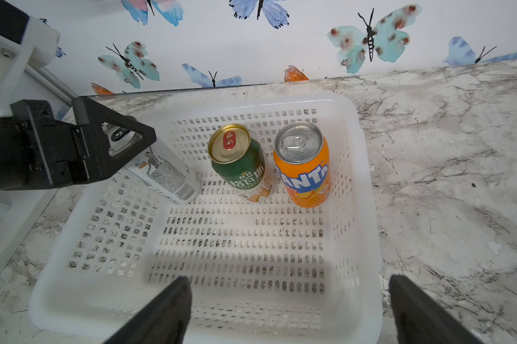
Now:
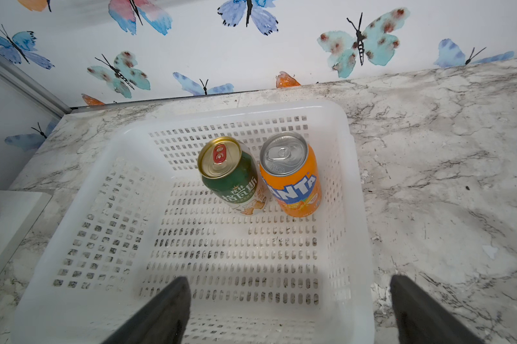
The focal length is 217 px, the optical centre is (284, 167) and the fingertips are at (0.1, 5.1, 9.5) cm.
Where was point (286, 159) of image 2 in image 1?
[300, 147]
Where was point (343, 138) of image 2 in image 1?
[353, 132]
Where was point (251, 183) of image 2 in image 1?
[258, 170]
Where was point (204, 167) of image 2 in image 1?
[213, 152]
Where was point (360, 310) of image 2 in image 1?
[368, 299]
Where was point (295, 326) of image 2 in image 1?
[302, 313]
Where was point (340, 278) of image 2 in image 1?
[348, 267]
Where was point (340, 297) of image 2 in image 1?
[346, 287]
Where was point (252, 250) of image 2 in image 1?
[259, 240]
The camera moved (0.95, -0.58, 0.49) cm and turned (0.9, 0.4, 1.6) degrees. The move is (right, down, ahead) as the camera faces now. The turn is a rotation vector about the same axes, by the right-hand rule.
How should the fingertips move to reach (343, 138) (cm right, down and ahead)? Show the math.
Match in image 1: (353, 132)
Lens distortion: small
Without the rotation = (353, 132) rotated by (-0.9, -0.4, -1.6) degrees = (350, 134)
Parallax in x = 350 - 343 = 7 px, too small to triangulate
Depth by eye ≈ 24.4 cm
Right of the camera ≈ 6.6 cm
Down from the camera ≈ -3.0 cm
Offset = (right, down, depth) - fingertips = (6.6, -3.0, 24.4) - (0.1, 5.1, 9.5) = (6.5, -8.1, 14.9) cm
Between the fingers? no
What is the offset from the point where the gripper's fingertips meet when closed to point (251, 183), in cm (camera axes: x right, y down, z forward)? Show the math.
Match in image 1: (258, 170)
Lens distortion: small
Without the rotation = (258, 170) rotated by (-0.9, -0.4, -1.6) degrees = (257, 174)
Parallax in y = 174 - 183 = -9 px, too small to triangulate
Depth by eye ≈ 25.8 cm
Right of the camera ≈ -4.0 cm
Down from the camera ≈ 1.7 cm
Offset = (right, down, depth) - fingertips = (-4.0, 1.7, 25.8) - (0.1, 5.1, 9.5) = (-4.1, -3.4, 16.3) cm
Between the fingers? no
